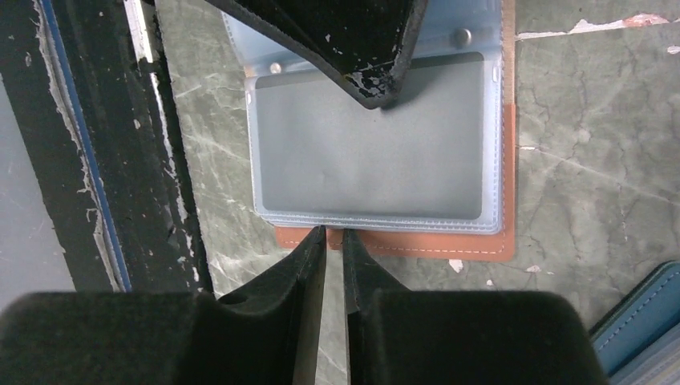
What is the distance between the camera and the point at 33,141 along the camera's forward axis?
0.213m

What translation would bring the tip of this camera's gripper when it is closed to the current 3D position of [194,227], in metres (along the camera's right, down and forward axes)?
(-0.078, 0.002, 0.043)

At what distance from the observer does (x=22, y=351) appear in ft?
0.098

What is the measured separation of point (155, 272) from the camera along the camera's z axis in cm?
21.4

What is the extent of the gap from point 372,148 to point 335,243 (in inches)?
2.01

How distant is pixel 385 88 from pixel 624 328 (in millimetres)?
120

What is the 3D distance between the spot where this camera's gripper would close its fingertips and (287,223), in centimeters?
2.0

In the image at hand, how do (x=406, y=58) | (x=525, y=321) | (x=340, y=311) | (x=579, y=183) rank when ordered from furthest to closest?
(x=340, y=311) > (x=579, y=183) > (x=406, y=58) > (x=525, y=321)

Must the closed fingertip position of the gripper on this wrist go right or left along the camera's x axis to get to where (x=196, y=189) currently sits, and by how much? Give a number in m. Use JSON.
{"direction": "left", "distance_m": 0.073}

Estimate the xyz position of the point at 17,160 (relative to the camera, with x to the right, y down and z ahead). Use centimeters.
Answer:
(-21.5, -2.0, 22.5)

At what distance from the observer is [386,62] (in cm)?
9.4

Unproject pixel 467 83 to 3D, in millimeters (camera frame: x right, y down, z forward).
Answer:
(39, -35, 112)

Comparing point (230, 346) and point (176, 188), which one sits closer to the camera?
point (230, 346)

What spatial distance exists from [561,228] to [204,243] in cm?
17.1

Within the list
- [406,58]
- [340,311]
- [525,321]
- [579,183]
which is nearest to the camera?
[525,321]

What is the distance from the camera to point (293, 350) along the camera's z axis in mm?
64

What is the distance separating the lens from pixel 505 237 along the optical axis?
132 mm

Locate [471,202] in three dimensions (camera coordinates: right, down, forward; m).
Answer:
(0.042, 0.004, 0.115)

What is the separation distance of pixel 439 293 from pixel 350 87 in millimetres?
80

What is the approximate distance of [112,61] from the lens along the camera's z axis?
17.6cm

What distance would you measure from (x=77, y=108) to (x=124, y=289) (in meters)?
0.114

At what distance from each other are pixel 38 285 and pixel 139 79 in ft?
0.673

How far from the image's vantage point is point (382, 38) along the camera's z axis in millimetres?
88

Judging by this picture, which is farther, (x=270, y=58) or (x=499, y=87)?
(x=270, y=58)

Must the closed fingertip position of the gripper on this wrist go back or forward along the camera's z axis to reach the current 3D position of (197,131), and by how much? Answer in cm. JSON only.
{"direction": "forward", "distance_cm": 2.2}

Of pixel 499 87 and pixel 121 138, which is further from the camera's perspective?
pixel 121 138

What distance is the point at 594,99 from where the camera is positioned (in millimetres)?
111
